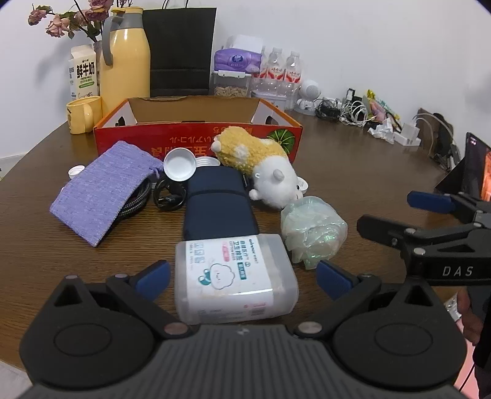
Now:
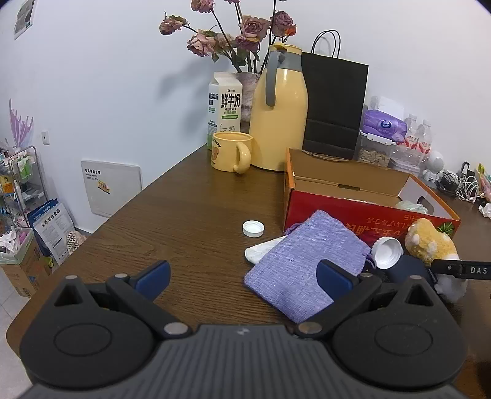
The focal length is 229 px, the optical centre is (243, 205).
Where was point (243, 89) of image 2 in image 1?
[96, 56]
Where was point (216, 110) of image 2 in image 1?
[74, 82]
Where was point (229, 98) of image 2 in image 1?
[84, 68]
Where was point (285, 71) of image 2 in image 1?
[126, 31]
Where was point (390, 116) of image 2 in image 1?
[243, 50]
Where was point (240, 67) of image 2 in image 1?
[96, 38]
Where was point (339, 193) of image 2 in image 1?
hidden
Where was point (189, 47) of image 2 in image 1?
[47, 32]
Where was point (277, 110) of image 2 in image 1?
[117, 67]
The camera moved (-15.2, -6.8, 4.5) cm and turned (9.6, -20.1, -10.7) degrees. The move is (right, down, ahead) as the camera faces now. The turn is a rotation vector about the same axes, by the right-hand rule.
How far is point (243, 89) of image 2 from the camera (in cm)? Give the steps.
Same point in image 1: (96, 56)
Lens distortion: too large to triangulate
Depth by eye ≈ 58.5 cm
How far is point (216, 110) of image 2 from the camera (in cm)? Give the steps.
Same point in image 1: (74, 82)
Lens distortion: too large to triangulate
Depth by eye ≈ 58.2 cm
